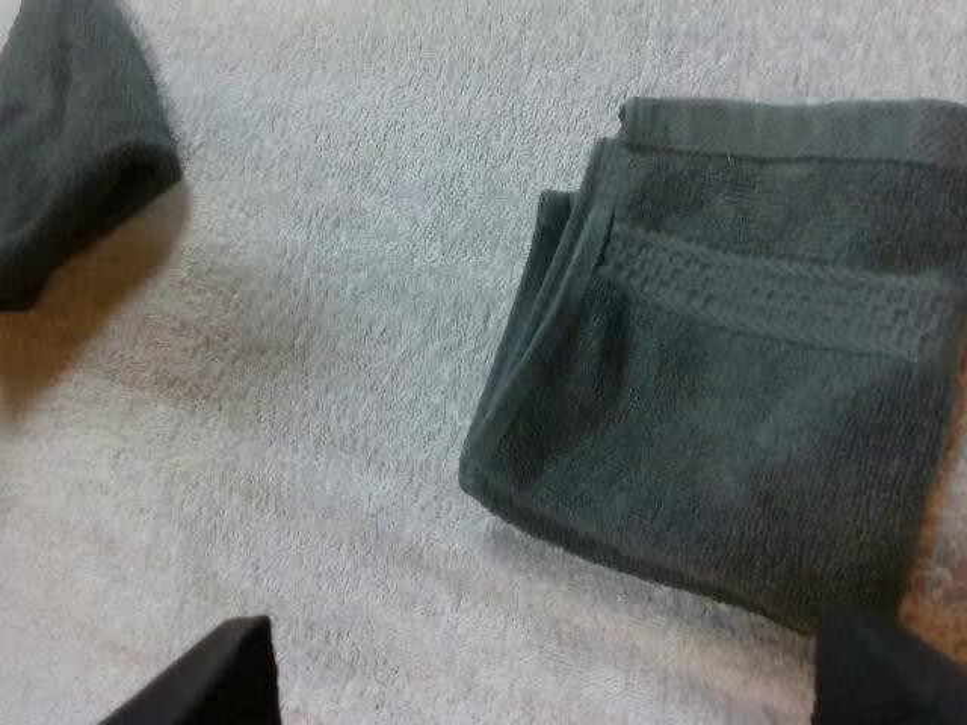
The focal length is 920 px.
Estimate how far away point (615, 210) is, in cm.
32.2
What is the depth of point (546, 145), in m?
0.369
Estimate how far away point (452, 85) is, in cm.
39.7
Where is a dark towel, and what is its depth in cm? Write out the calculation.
Pixel: (713, 414)
Endpoints: (665, 581), (801, 108)
Size in the image = sqrt((801 - 665)^2 + (581 - 108)^2) = 492 px
Real size ≈ 16.1 cm
Distance from the camera = focal length * real size / size in the image = 920 * 16.1 / 492 = 30.1 cm
